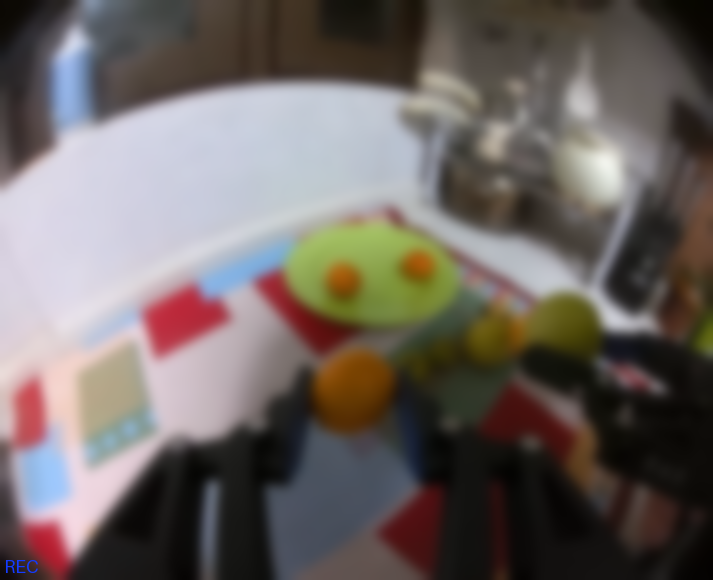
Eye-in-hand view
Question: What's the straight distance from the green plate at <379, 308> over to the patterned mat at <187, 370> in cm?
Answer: 21 cm

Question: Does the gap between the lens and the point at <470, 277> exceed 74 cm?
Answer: No

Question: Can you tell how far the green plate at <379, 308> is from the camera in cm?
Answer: 30 cm

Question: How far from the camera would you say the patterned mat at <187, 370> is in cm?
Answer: 23 cm

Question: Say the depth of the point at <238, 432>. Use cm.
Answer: 7 cm

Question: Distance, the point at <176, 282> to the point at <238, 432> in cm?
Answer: 30 cm

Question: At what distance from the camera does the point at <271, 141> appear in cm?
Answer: 30 cm

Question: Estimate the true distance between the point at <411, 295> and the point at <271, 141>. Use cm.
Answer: 27 cm

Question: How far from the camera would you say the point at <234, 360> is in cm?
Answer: 25 cm

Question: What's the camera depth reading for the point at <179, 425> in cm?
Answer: 19 cm

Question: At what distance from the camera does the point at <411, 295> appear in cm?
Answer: 32 cm

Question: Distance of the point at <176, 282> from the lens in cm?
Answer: 30 cm

